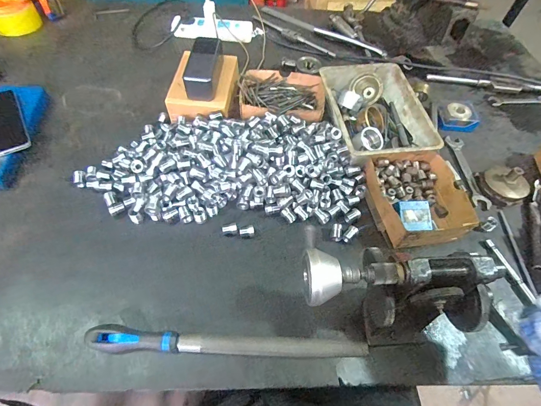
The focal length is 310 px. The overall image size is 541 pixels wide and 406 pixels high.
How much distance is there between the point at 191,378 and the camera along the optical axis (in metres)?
0.38

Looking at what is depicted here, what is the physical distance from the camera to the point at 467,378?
15.96 inches

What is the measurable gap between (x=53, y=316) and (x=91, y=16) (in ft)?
2.66

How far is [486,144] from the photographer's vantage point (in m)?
0.64

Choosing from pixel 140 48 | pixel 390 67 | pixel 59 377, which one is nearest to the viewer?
pixel 59 377

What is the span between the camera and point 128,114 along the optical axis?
0.64 metres

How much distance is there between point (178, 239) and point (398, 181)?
1.279 feet

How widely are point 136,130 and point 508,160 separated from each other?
76.5 centimetres

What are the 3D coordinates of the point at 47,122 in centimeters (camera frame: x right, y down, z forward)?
(-43.5, -15.7, 59.6)

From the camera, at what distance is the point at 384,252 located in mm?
491

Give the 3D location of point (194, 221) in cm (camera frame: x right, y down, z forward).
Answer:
(-12.5, 3.0, 50.3)

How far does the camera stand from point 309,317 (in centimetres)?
42.7

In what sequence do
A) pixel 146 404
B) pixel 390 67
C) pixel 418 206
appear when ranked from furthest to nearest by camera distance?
pixel 146 404 > pixel 390 67 > pixel 418 206

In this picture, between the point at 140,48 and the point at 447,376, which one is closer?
the point at 447,376

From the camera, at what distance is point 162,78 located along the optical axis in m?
0.72

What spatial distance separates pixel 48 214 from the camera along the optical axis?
1.638 feet

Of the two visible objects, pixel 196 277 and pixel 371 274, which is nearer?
pixel 371 274

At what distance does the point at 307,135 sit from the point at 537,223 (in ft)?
1.41

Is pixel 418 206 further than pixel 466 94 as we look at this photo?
No

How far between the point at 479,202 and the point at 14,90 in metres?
0.90

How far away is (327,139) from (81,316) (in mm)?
485

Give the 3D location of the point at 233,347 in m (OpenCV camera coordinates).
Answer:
(-0.048, 0.188, 0.396)

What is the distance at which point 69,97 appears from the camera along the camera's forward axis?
654mm
